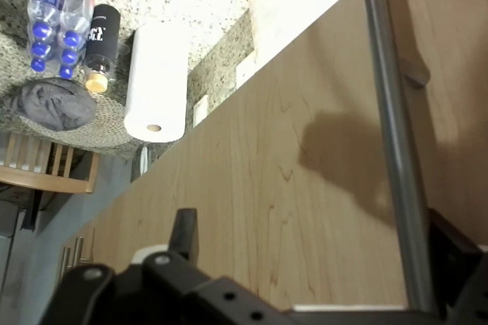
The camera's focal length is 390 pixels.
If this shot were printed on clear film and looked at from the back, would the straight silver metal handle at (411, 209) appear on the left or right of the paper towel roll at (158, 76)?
left

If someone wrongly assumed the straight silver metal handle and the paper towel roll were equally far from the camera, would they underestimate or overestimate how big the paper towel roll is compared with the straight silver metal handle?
underestimate

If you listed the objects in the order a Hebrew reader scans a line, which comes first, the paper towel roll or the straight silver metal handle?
the straight silver metal handle

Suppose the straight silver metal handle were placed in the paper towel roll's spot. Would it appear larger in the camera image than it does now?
no

